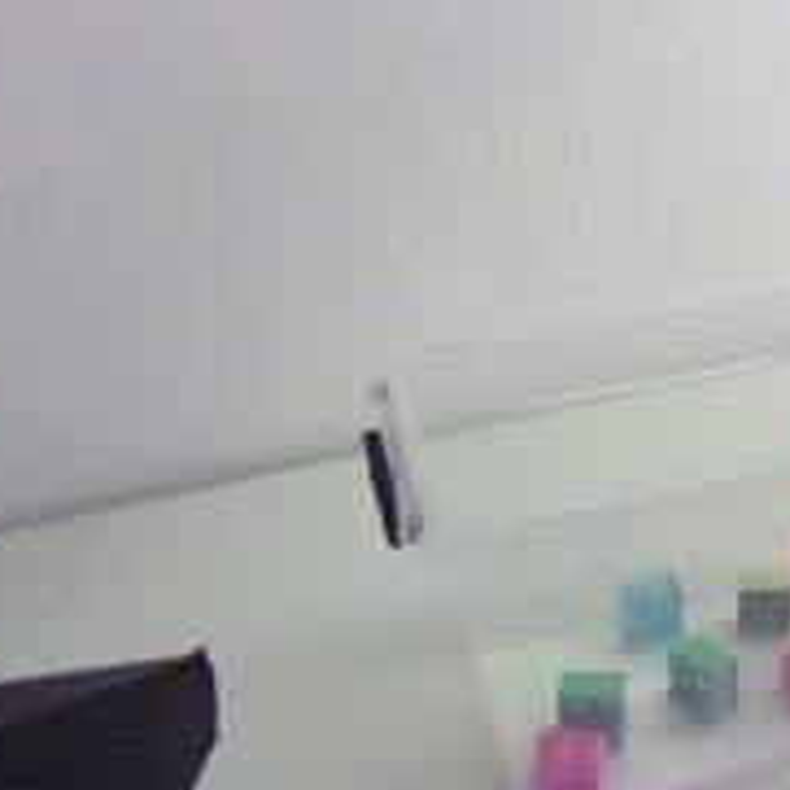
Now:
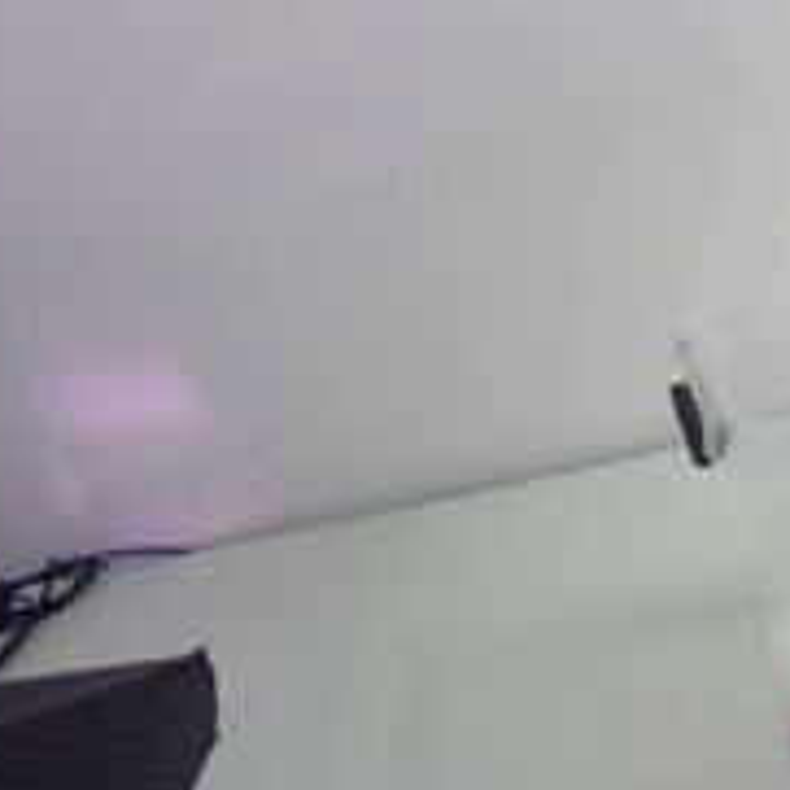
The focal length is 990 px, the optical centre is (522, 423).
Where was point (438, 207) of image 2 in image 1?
[135, 197]
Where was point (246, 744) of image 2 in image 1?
out of view
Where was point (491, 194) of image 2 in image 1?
[190, 185]
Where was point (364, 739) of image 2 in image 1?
hidden
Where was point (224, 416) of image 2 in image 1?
out of view
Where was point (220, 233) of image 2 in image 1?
out of view
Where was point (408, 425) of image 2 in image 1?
[99, 426]
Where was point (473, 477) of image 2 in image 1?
[167, 479]
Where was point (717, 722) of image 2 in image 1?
[422, 775]
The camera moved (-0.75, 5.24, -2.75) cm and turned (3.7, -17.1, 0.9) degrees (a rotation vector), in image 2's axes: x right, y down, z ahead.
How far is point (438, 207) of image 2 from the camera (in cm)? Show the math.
Match in image 1: (135, 197)
Lens distortion: too large to triangulate
Estimated depth ≈ 75.2 cm
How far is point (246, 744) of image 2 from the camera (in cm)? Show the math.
Match in image 1: out of view, so can't triangulate
Estimated depth ≈ 53.6 cm
